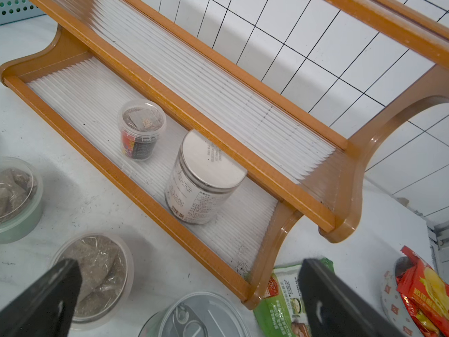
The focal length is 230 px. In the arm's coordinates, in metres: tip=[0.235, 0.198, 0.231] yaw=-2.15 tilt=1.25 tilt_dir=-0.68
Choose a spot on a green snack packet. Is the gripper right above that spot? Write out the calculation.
Green snack packet: pixel (281, 317)
Where the gripper would land: (133, 335)
Gap right in the image ≈ 0.179 m
Gap up in the image ≈ 0.023 m
Image right, in the arm's axes = (cos(yaw), sin(yaw)) = (cos(-2.15), sin(-2.15)) = (-0.547, -0.837)
Image up, in the arm's axes = (-sin(yaw), cos(yaw)) = (0.837, -0.547)
Move = gap right × image right + gap up × image up = 0.179 × (-0.547, -0.837) + 0.023 × (0.837, -0.547) = (-0.079, -0.162) m
Target = tip + move = (0.235, 0.198) + (-0.079, -0.162) = (0.156, 0.036) m
Length of the move = √((-0.079)² + (-0.162)²) = 0.180 m
Lined up (within 0.02 m)? 0.180 ≥ 0.02, so no
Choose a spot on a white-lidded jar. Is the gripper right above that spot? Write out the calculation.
White-lidded jar: pixel (206, 178)
Where the gripper would land: (133, 335)
Gap right in the image ≈ 0.045 m
Gap up in the image ≈ 0.118 m
Image right, in the arm's axes = (cos(yaw), sin(yaw)) = (cos(-2.15), sin(-2.15)) = (-0.547, -0.837)
Image up, in the arm's axes = (-sin(yaw), cos(yaw)) = (0.837, -0.547)
Move = gap right × image right + gap up × image up = 0.045 × (-0.547, -0.837) + 0.118 × (0.837, -0.547) = (0.074, -0.102) m
Target = tip + move = (0.235, 0.198) + (0.074, -0.102) = (0.309, 0.096) m
Length of the move = √(0.074² + (-0.102)²) = 0.126 m
Lined up (within 0.02 m)? 0.126 ≥ 0.02, so no
